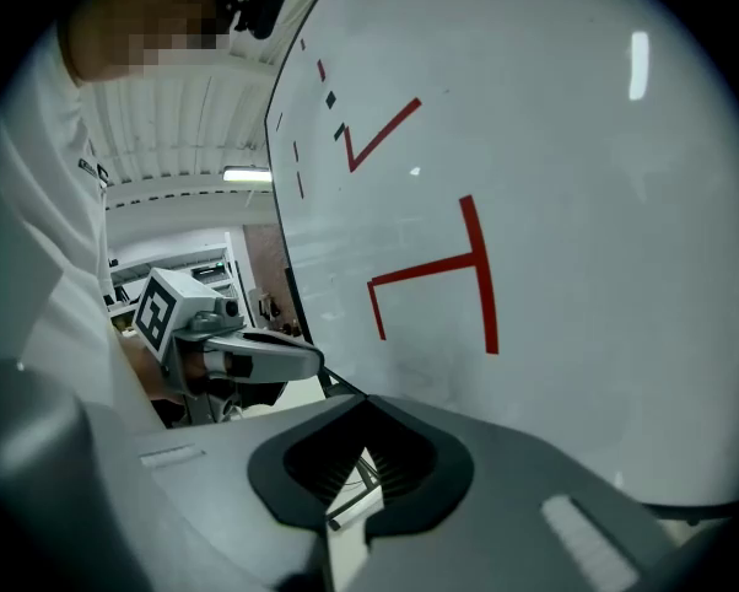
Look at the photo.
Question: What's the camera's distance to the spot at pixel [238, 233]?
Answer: 469.0 centimetres.

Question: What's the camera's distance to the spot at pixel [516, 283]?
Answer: 10.6 centimetres.

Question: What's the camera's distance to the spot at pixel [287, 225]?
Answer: 45.8 centimetres.

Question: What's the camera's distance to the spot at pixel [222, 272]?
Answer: 199.9 centimetres.

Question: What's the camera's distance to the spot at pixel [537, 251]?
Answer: 9.1 centimetres.

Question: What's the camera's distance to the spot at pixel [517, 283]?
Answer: 10.5 centimetres.

